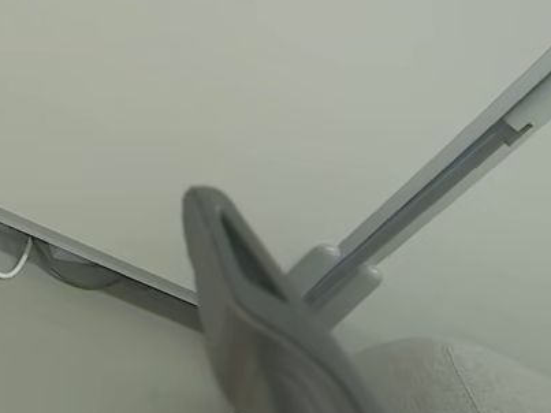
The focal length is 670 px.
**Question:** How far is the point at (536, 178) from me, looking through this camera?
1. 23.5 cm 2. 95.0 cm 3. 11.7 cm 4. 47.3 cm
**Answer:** 2. 95.0 cm

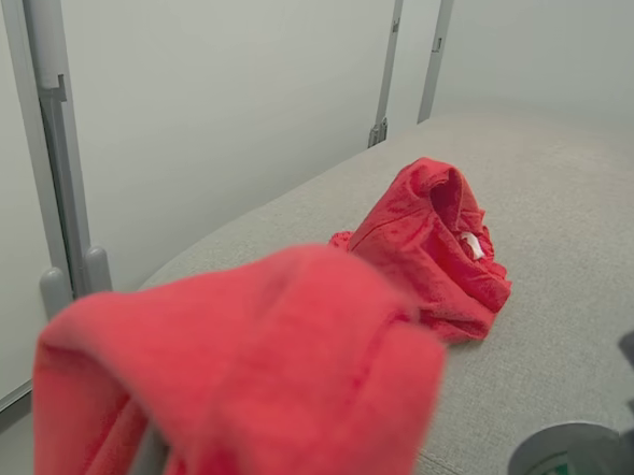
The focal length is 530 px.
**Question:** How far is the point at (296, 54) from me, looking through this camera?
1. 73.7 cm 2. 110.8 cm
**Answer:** 2. 110.8 cm

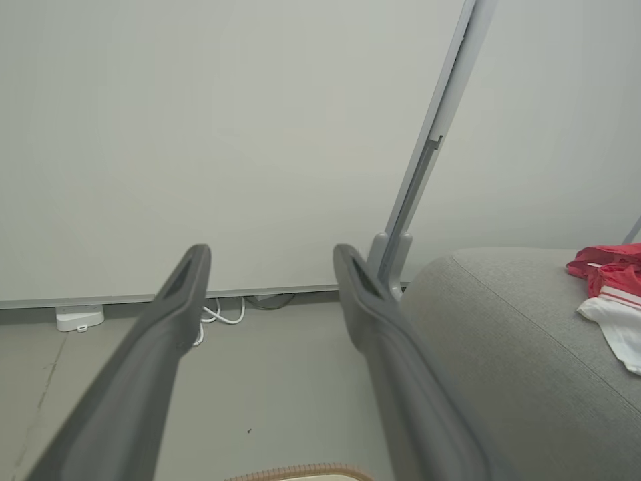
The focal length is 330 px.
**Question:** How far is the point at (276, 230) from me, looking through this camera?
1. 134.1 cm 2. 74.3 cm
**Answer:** 2. 74.3 cm

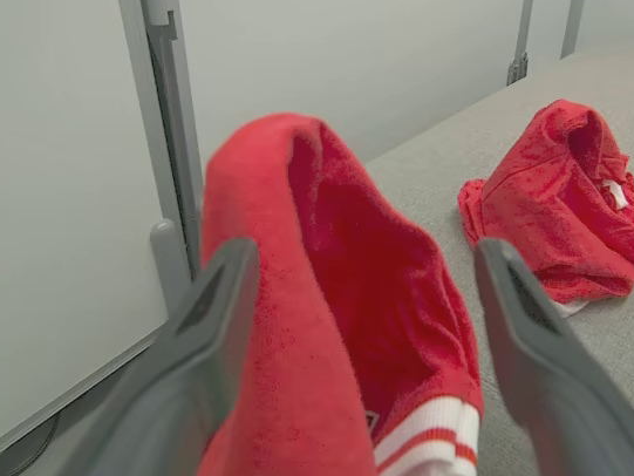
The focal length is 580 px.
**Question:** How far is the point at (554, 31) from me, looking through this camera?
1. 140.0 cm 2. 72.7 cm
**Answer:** 1. 140.0 cm

